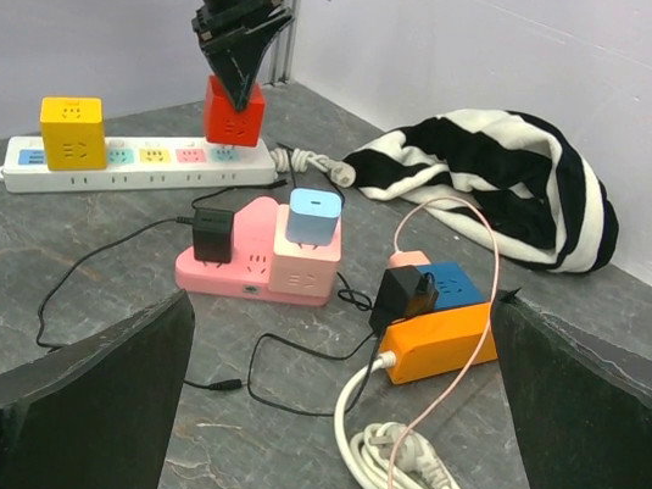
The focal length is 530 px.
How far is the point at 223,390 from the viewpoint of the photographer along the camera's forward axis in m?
0.433

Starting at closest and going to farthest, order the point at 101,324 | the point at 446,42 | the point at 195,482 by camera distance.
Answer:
the point at 195,482 < the point at 101,324 < the point at 446,42

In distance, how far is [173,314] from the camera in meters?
0.132

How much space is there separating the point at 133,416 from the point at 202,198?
1.805ft

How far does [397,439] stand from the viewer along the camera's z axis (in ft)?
1.214

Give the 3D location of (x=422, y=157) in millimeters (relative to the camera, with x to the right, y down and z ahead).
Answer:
(134, -120, 726)

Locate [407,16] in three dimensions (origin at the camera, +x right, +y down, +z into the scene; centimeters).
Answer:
(12.8, -35.6, 81.5)

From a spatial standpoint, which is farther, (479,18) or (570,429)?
(479,18)

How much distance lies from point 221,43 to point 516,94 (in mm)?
429

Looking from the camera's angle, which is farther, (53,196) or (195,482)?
(53,196)

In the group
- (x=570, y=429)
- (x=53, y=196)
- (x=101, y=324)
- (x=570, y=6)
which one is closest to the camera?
(x=570, y=429)

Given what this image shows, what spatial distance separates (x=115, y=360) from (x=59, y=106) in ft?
1.821

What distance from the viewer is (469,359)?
1.556 feet

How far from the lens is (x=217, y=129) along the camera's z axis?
61.3 cm

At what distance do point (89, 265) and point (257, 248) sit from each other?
0.536 ft

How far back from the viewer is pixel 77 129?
1.830 feet

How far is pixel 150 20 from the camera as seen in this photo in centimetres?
80.5

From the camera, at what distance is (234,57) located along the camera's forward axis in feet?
1.786

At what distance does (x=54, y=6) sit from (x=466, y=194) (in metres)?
0.596

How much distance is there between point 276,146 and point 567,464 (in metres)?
0.711

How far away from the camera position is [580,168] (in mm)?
596

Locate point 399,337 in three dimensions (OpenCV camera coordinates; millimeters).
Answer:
(61, 77, 434)

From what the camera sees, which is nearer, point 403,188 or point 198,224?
point 198,224
